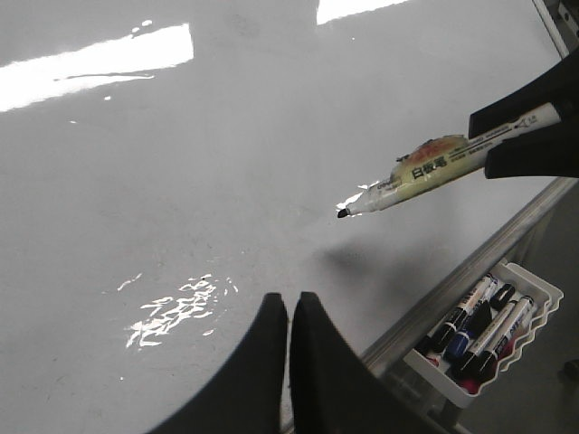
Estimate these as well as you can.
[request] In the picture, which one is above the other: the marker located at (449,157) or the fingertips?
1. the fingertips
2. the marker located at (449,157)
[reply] 2
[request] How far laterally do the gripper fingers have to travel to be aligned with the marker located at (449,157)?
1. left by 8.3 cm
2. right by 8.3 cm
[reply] 2
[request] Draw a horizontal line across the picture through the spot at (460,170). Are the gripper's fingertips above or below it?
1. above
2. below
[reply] 2
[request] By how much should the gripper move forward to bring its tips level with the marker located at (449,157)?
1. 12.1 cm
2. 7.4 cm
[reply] 1
